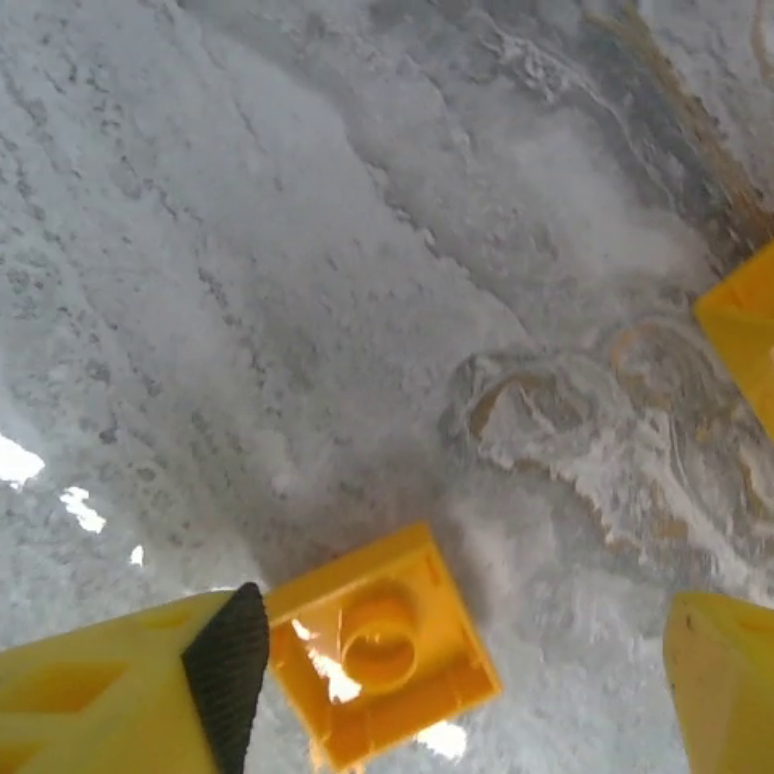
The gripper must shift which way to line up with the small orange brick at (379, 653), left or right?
left
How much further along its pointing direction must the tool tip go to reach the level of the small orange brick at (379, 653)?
0.007 metres
